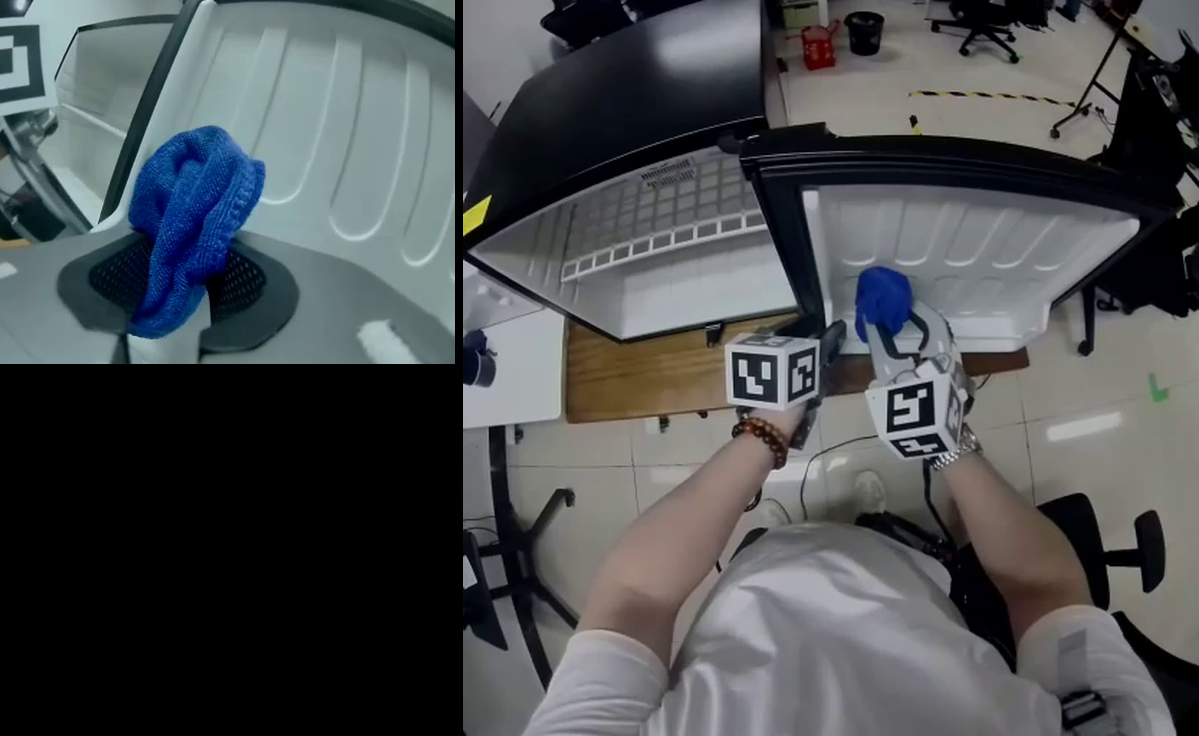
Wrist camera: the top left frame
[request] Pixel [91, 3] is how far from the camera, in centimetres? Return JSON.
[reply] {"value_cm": 71.0}
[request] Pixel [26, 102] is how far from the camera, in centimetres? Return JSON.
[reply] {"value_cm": 4.0}
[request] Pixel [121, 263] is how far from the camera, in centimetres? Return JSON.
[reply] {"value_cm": 7.0}
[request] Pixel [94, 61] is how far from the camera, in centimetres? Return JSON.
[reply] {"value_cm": 30.1}
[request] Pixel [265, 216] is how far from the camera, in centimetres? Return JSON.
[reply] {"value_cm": 12.5}
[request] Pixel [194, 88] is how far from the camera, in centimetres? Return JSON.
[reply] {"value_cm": 13.4}
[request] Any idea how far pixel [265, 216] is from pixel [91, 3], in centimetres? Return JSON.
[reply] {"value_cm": 221.5}
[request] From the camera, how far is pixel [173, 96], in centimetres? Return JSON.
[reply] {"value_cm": 12.7}
